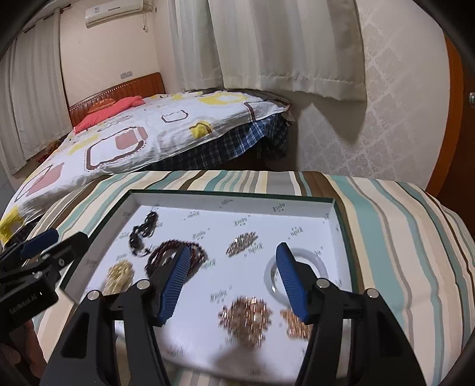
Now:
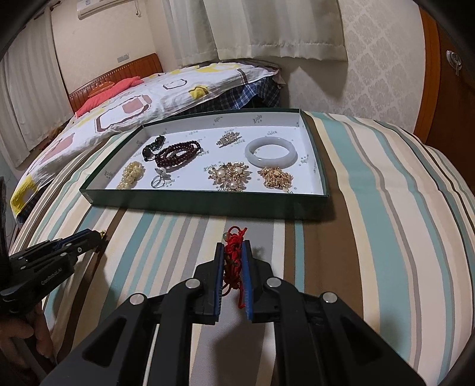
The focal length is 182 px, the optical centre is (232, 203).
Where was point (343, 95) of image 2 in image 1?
[357, 139]
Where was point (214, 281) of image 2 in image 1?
on the gripper
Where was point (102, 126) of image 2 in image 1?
[92, 163]
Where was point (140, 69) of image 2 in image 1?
[142, 88]
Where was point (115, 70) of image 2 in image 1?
[117, 87]
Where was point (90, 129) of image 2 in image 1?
[79, 163]
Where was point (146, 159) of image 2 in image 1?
[135, 253]
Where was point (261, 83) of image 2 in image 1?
[270, 121]
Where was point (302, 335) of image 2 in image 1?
on the gripper
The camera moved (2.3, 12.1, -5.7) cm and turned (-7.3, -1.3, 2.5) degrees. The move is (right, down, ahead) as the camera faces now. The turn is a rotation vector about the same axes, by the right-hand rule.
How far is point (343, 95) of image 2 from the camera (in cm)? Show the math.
In image 1: (357, 139)
Lens distortion: too large to triangulate
Estimated depth ≈ 57.4 cm
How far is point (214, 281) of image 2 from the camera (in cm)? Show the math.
In image 1: it moves with the camera, so can't triangulate
Estimated depth ≈ 7.7 cm
